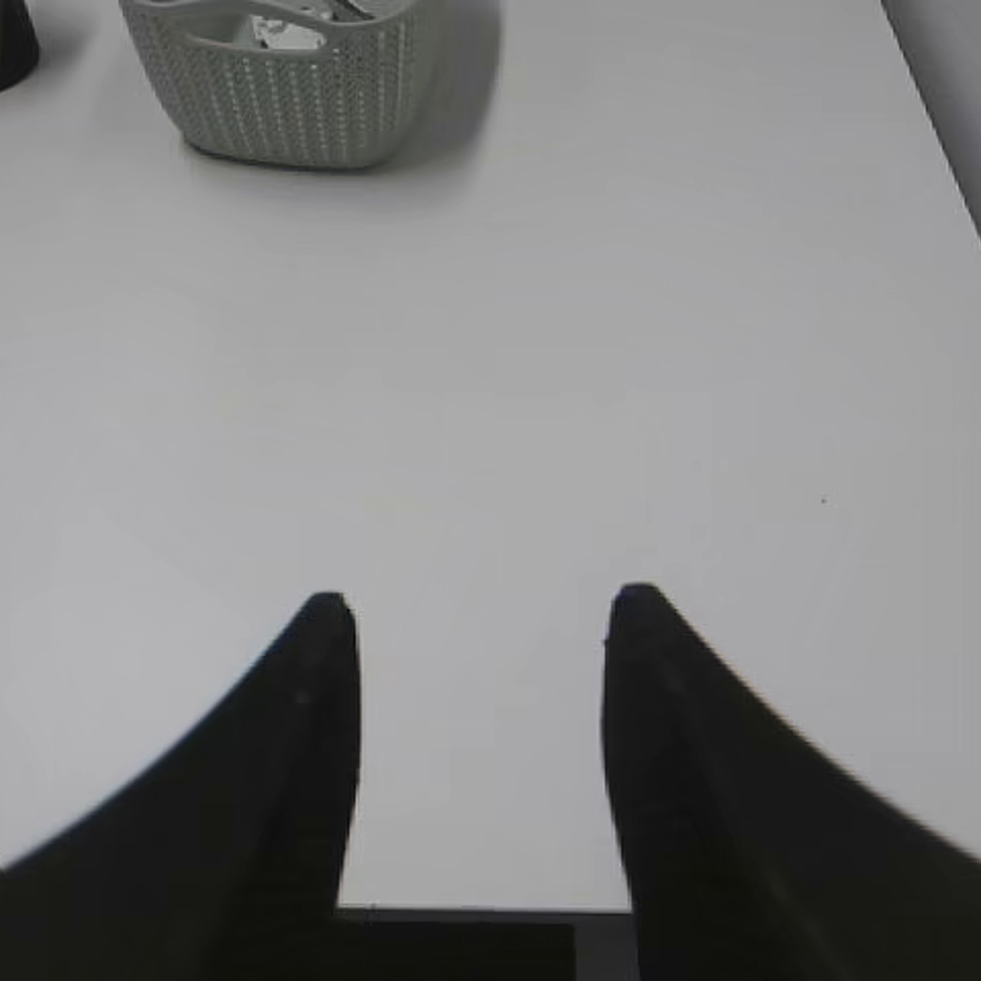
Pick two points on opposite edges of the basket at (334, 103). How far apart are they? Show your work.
True span ≈ 13.3 cm
Opposite edges: (152, 84), (426, 84)
Span in pixels = 426 - 152 = 274 px
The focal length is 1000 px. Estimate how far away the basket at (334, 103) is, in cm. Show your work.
Distance = focal length · true span / span in pixels = 1000 · 13.3 / 274 = 48.5 cm
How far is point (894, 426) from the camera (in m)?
0.439
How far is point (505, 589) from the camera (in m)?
0.381
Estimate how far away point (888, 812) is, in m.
0.075
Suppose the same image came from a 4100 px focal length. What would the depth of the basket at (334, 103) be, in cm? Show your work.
Distance = focal length · true span / span in pixels = 4100 · 13.3 / 274 = 199.0 cm
